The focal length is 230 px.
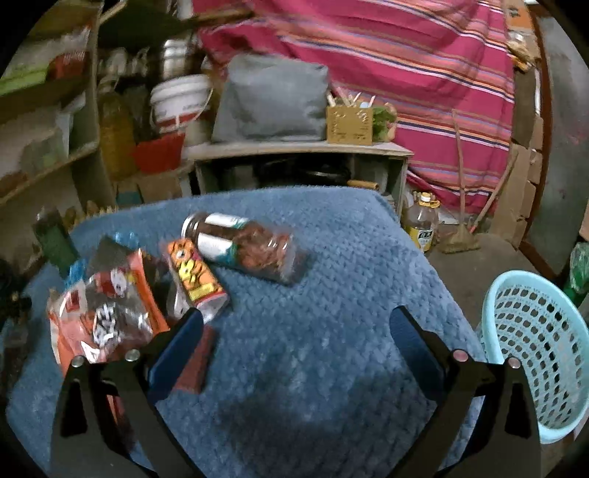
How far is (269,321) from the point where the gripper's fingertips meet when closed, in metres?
0.071

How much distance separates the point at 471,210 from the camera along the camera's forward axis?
110.3 cm

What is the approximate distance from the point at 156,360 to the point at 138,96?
3.961 ft

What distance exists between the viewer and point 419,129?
942 millimetres

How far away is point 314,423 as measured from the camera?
0.109 m

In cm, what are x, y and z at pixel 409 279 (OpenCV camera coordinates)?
(11.8, 3.9, 21.1)

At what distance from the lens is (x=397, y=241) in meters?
0.268

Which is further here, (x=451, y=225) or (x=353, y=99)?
(x=451, y=225)

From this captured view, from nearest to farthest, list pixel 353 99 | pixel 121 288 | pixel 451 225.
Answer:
pixel 121 288 → pixel 353 99 → pixel 451 225

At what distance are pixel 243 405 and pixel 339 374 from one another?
71mm

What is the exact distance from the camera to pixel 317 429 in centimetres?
10.5

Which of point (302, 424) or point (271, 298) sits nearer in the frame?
point (302, 424)

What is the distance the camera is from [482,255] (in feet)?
3.255

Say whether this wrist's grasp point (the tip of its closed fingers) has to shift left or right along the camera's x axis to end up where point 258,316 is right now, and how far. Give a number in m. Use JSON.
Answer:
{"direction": "left", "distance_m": 0.034}

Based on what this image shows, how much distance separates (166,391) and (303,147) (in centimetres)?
70.2

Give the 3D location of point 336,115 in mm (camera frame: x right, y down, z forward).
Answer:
(130, -405, 638)

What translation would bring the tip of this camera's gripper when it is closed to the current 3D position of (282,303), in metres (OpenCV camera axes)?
(-0.013, 0.021, 0.075)

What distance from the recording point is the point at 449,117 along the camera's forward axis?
0.892 m

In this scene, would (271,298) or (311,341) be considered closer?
(311,341)

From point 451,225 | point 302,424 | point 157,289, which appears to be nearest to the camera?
point 302,424

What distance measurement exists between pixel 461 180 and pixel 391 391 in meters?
1.331

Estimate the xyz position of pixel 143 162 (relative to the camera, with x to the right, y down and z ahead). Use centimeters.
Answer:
(-55.3, -28.8, 65.5)

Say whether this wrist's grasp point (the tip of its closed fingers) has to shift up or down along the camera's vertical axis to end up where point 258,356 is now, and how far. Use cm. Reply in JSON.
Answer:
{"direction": "down", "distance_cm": 5.2}

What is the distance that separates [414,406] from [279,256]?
17.0 cm

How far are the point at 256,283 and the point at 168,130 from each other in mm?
892

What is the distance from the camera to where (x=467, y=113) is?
84.8cm

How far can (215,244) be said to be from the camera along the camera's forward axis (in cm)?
22.9
